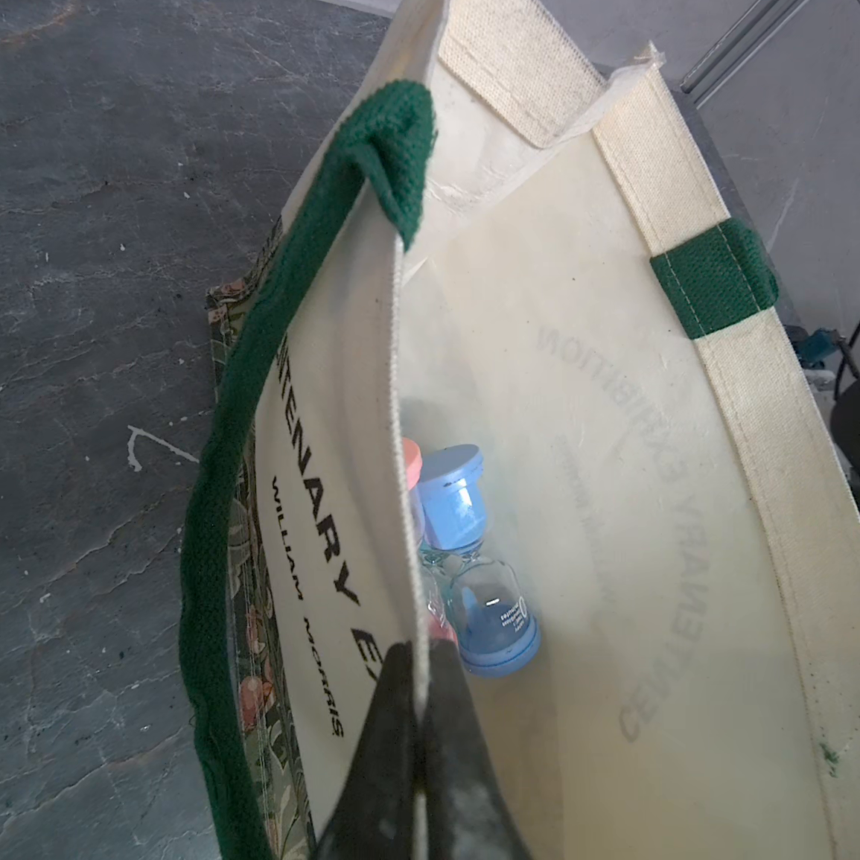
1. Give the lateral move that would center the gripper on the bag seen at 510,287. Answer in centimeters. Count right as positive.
+4.6
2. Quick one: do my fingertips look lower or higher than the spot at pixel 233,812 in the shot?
higher
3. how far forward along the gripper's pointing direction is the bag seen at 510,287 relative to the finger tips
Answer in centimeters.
19.4
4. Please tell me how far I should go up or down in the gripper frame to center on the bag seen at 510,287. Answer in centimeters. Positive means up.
+2.0
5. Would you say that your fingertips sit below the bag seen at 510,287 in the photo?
yes
